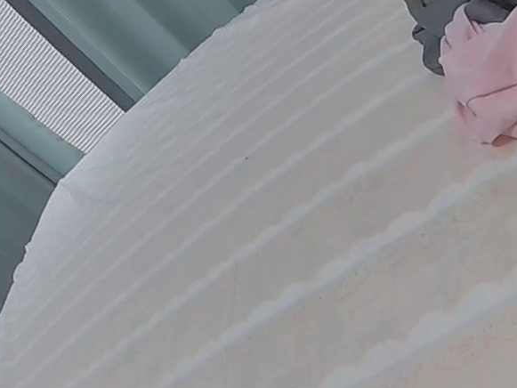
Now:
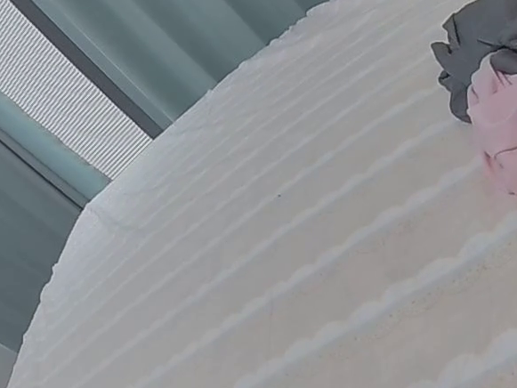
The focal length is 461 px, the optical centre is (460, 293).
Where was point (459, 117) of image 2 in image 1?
[432, 69]
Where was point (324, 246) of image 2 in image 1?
[290, 206]
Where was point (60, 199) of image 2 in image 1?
[37, 177]
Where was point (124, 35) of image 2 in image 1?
[96, 6]
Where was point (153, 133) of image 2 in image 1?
[126, 106]
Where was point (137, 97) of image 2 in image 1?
[112, 72]
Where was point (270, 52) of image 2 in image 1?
[244, 19]
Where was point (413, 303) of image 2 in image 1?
[380, 260]
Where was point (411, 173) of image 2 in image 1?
[381, 128]
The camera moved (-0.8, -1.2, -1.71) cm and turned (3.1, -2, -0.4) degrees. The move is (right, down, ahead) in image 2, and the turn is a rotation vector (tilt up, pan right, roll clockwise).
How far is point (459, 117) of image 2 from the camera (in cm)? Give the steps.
In image 1: (432, 69)
Lens distortion: too large to triangulate
Depth ≈ 37.4 cm
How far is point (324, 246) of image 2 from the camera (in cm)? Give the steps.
In image 1: (290, 206)
Lens distortion: too large to triangulate
Depth ≈ 36.7 cm
